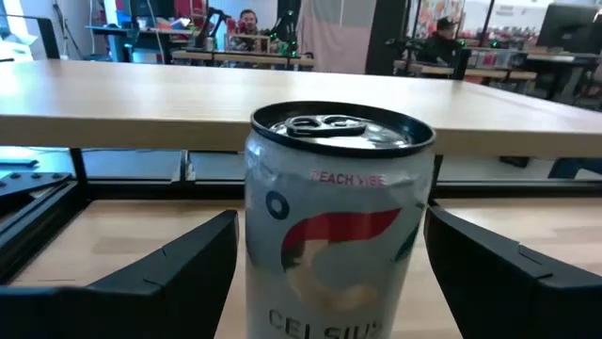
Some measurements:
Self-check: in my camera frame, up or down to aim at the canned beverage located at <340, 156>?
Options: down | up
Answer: up
